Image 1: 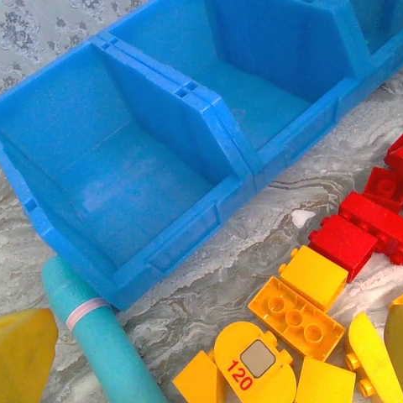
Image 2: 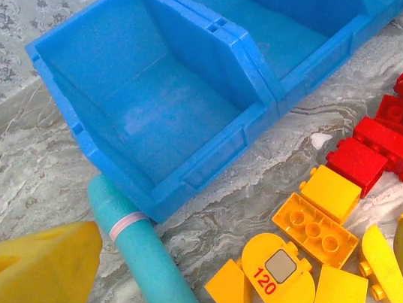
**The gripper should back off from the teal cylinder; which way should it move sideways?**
Right

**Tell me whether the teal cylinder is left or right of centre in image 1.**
Left

